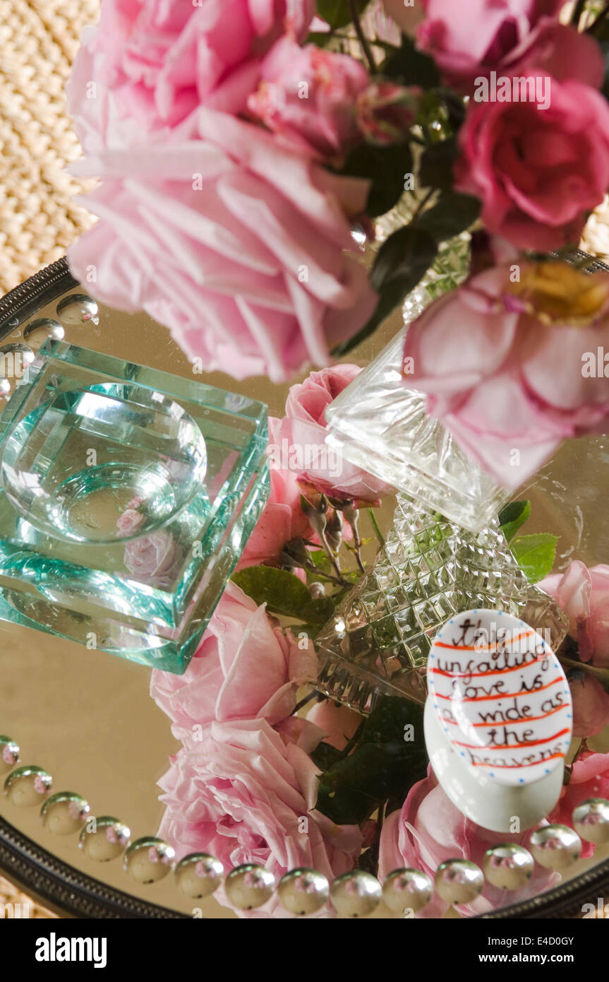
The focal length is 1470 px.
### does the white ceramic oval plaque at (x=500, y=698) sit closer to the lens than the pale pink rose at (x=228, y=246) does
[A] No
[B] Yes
[A] No

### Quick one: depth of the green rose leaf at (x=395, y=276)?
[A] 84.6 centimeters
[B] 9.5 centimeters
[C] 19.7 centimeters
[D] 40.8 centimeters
[D] 40.8 centimeters

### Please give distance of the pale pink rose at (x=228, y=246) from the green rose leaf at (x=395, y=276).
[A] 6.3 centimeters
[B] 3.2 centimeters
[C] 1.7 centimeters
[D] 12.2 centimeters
[A] 6.3 centimeters

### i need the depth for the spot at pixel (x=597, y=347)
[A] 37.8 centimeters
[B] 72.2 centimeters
[A] 37.8 centimeters

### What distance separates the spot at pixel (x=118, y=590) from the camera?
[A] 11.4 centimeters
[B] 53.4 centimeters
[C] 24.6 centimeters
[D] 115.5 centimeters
[B] 53.4 centimeters

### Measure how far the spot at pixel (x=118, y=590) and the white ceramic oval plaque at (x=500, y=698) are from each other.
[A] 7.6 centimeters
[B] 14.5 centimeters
[B] 14.5 centimeters

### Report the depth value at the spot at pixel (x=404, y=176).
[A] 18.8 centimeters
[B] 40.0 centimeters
[B] 40.0 centimeters

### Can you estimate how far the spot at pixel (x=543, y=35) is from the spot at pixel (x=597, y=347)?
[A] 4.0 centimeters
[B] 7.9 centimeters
[B] 7.9 centimeters

